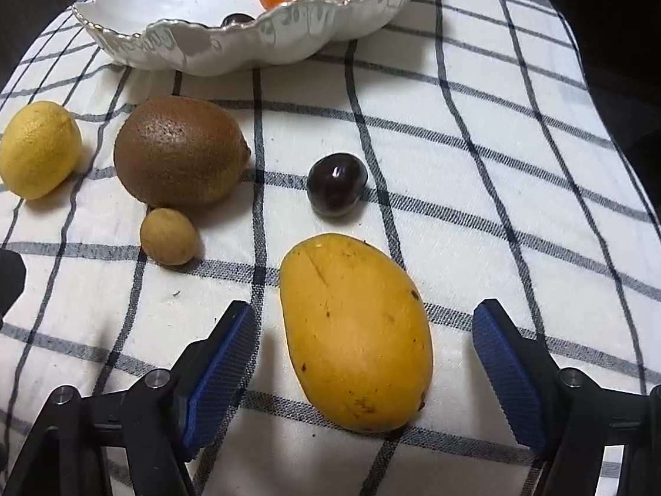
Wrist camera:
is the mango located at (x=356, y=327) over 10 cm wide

No.

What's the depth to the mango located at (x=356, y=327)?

Depth: 0.106 m.

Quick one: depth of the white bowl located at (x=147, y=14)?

It's 0.238 m away.

